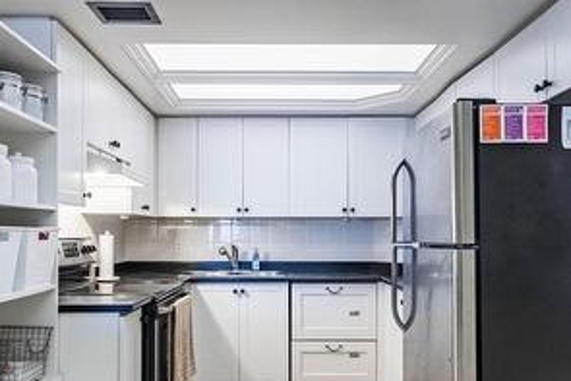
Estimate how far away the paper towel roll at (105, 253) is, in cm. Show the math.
Edges: (106, 231), (106, 281)
Real size ≈ 34.8 cm
Size in pixels = 281 − 231 = 50 px
Focal length ≈ 500 px
Distance from the camera = focal length × real size ÷ size in pixels = 500 × 34.8 ÷ 50 = 348.0 cm
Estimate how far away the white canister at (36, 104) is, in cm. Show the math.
Edges: (37, 85), (37, 119)
Real size ≈ 14.1 cm
Size in pixels = 119 − 85 = 34 px
Distance from the camera = focal length × real size ÷ size in pixels = 500 × 14.1 ÷ 34 = 207.4 cm
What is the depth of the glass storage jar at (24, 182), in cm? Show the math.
Edges: (19, 153), (22, 204)
Real size ≈ 19.6 cm
Size in pixels = √((22 − 19)² + (204 − 153)²) = 51 px
Distance from the camera = focal length × real size ÷ size in pixels = 500 × 19.6 ÷ 51 = 192.2 cm
